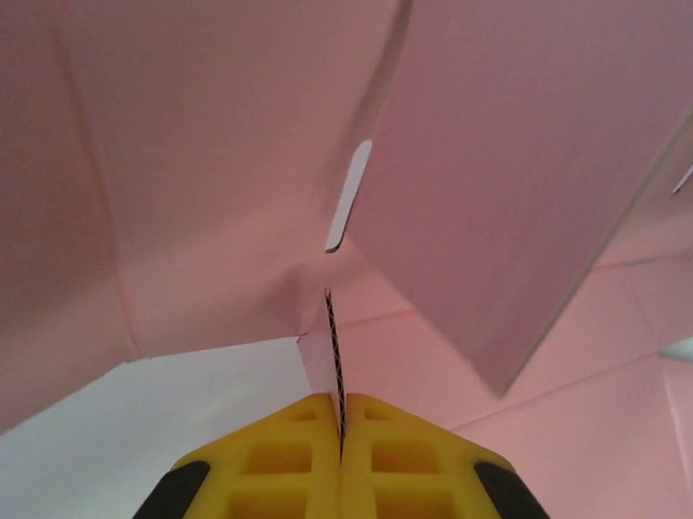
Does the surface at (89, 470) lie beyond 7 cm of the camera? -> yes
Please report the distance between the lens and the surface at (387, 439). -> about 7.1 cm
What's the length of the vector from the surface at (337, 458) to the surface at (387, 439)? -> about 1.0 cm
The surface at (250, 448) is less than 3 cm from camera, true? -> no
the depth at the surface at (287, 464)? -> about 7.2 cm
For this image, is the camera closer to the surface at (170, 458) or not, when compared with the surface at (337, 458)? -> no
